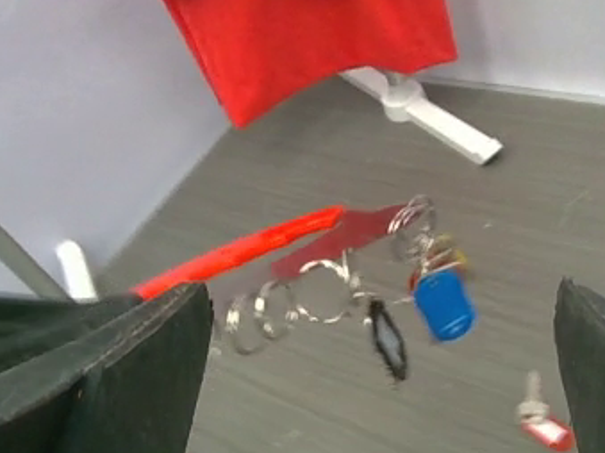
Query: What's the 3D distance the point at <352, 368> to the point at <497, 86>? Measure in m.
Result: Somewhere around 0.426 m.
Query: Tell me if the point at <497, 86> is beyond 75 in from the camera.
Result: No.
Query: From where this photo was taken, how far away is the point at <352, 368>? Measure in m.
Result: Around 0.697 m.
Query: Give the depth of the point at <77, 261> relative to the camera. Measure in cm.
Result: Somewhere near 95.0 cm.
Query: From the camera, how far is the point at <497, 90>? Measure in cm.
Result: It's 88.2 cm away.
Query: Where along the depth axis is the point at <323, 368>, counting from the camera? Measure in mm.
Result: About 711 mm.
